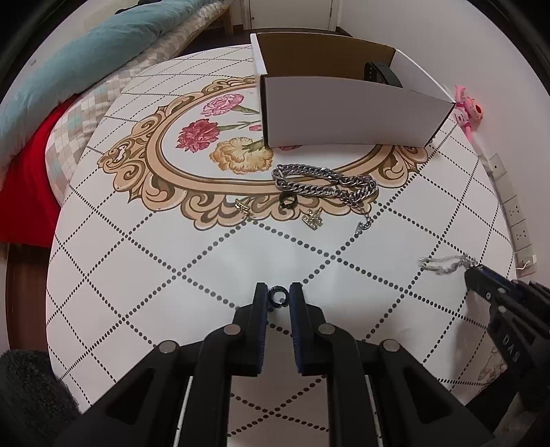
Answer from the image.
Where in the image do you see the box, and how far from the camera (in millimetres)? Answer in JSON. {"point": [344, 113], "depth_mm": 134}
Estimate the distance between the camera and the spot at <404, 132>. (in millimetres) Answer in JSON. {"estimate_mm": 152}
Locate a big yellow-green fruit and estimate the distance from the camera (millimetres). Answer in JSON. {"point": null, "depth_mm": null}
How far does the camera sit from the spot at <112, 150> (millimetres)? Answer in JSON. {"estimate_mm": 172}
